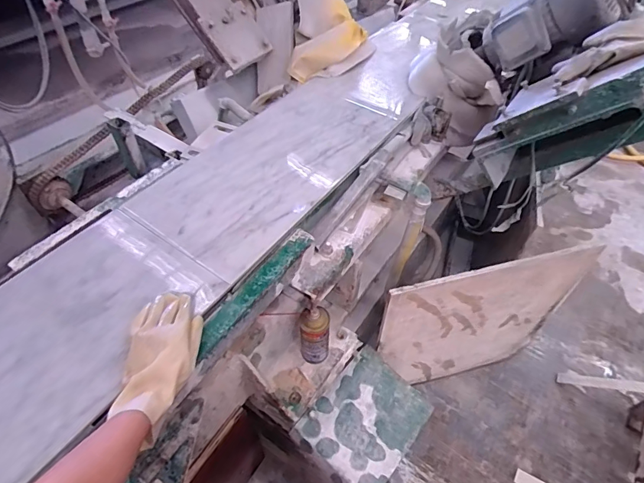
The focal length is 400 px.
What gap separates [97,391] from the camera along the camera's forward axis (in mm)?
550

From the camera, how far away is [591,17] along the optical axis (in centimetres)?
72.8

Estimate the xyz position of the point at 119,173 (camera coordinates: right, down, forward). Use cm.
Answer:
(-67.2, -22.7, 133.8)

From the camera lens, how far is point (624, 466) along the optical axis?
116.9 centimetres

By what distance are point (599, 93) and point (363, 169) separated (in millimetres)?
415

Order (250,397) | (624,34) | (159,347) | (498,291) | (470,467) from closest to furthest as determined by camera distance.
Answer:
1. (159,347)
2. (624,34)
3. (250,397)
4. (498,291)
5. (470,467)

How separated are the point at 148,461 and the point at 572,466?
1.185 m

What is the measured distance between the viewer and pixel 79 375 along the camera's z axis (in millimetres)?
558

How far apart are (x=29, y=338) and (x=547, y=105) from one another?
0.881 metres

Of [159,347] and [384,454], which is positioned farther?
[384,454]

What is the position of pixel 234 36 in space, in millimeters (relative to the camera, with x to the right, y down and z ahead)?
(-208, -490, 948)

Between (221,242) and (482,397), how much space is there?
3.249 ft

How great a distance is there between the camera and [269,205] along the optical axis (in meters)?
0.761

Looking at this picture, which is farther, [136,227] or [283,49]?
[283,49]

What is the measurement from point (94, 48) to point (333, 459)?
1370 mm

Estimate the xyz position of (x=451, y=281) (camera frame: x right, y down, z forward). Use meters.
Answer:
(0.280, 0.087, 0.851)

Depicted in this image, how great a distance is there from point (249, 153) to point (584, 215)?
1.588 meters

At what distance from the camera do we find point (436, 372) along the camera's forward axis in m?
1.214

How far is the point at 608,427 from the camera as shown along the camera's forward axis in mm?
1237

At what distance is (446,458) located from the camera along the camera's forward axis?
1.158m

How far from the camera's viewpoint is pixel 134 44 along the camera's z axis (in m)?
1.605

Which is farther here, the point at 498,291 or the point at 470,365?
the point at 470,365

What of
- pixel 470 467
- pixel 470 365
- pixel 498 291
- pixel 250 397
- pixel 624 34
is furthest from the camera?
pixel 470 365
